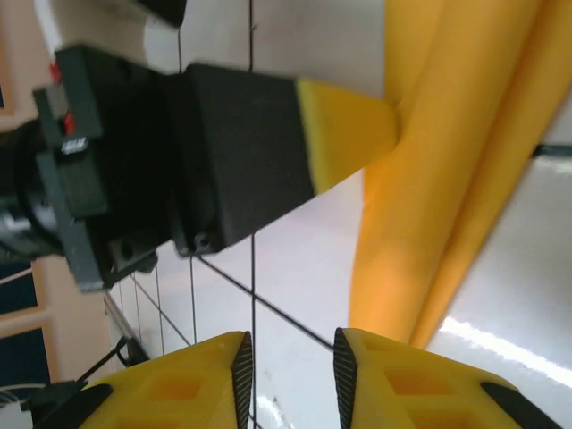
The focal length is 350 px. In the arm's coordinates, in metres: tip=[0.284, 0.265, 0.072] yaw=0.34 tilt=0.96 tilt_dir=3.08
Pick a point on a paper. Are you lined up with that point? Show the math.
Paper: at (447, 180)
Spot straight below the gripper: (407, 302)
Gap right in the image ~ 0.012 m
Gap up in the image ~ 0.042 m
Image right, in the arm's axes = (cos(yaw), sin(yaw)) = (cos(0.34), sin(0.34)) = (0.943, 0.333)
Image up, in the arm's axes = (-sin(yaw), cos(yaw)) = (-0.333, 0.943)
Move = gap right * image right + gap up * image up = 0.012 * (0.943, 0.333) + 0.042 * (-0.333, 0.943) = (-0.003, 0.044) m
Target = tip + move = (0.284, 0.265) + (-0.003, 0.044) = (0.281, 0.309) m
Distance to move = sqrt((-0.003)**2 + 0.044**2) = 0.044 m
Lined up (within 0.02 m)? 0.044 >= 0.02, so no
